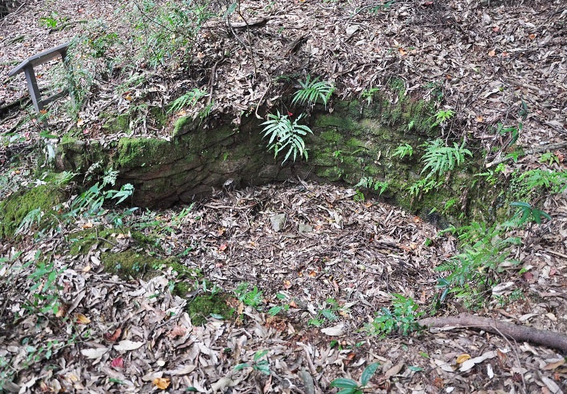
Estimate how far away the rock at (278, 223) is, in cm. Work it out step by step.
Opposite edges: (278, 214), (278, 231)
Physical size ~ 23.8 cm
Size in pixels = 231 - 214 = 17 px
Focal length ~ 370 px
Depth = focal length * physical size / size in pixels = 370 * 23.8 / 17 = 518.0 cm
